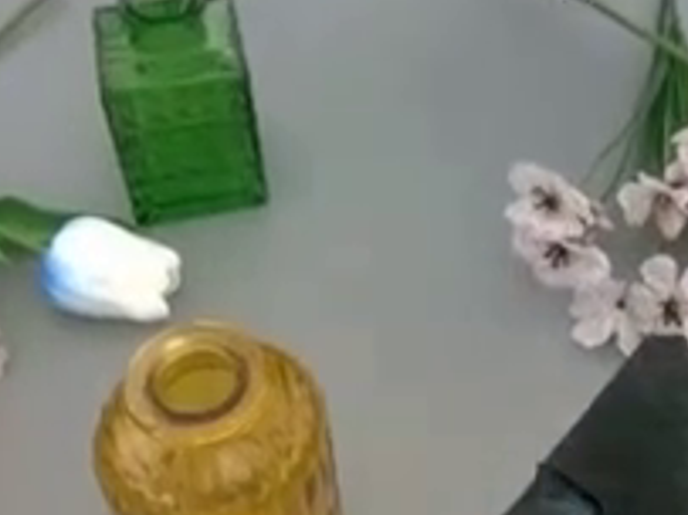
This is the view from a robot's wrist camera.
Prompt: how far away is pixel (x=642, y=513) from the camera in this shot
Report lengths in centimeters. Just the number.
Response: 6.6

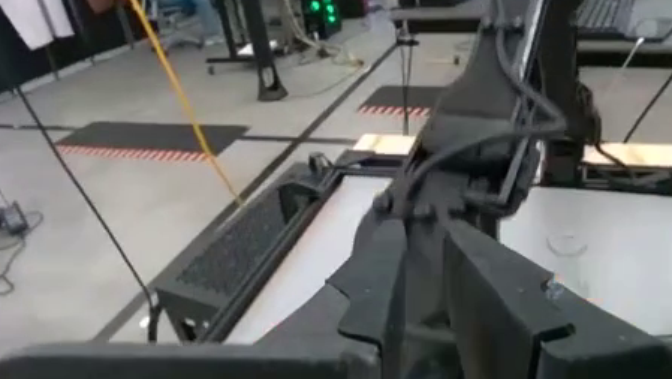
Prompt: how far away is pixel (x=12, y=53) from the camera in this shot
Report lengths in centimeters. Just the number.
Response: 498.2

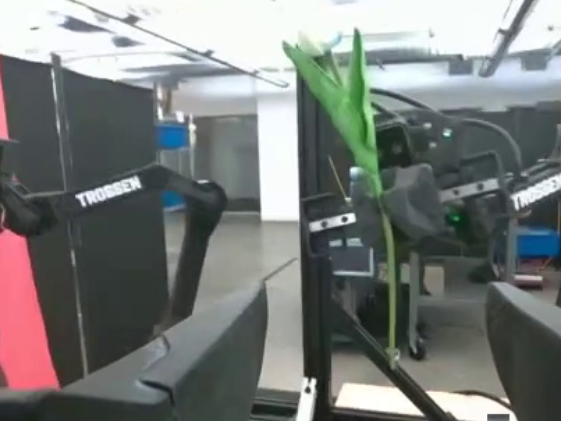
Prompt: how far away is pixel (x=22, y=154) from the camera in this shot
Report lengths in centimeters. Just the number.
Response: 216.0

